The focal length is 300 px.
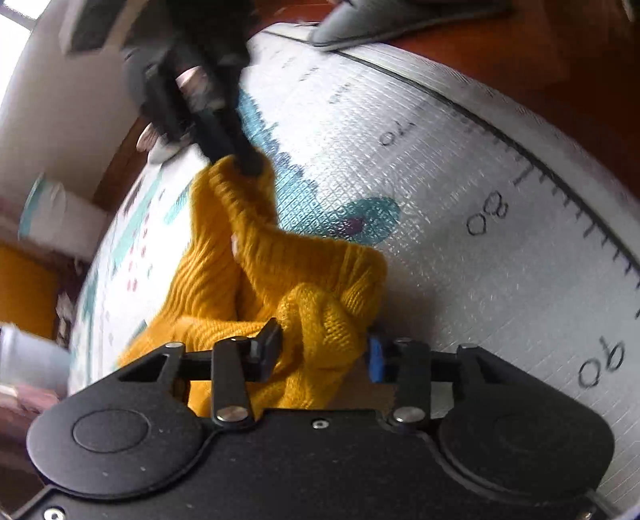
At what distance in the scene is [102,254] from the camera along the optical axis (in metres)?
0.926

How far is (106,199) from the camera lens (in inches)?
51.08

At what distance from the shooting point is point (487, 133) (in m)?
0.138

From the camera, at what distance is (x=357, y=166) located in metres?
0.195

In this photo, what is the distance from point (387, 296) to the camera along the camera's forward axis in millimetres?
144

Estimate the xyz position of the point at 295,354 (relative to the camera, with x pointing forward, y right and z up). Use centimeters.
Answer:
(12.4, -1.1, -4.1)

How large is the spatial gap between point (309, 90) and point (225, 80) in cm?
19.5

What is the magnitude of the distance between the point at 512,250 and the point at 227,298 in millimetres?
154

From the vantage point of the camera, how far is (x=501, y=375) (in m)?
0.071

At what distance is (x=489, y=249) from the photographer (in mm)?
118

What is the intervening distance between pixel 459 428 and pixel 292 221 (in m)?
0.179

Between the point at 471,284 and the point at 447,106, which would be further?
the point at 447,106

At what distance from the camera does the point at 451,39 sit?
184 mm

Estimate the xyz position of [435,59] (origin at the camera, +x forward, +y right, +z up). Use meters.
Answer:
(0.189, 0.094, 0.163)

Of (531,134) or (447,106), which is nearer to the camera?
(531,134)

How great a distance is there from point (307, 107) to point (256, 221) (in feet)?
0.616

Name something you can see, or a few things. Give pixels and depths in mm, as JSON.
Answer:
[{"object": "printed play mat", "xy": [440, 179], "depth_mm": 149}, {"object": "yellow knit sweater", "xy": [279, 255], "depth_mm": 141}, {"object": "grey slipper", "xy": [380, 19], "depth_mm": 219}]

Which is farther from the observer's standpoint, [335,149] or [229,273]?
[335,149]
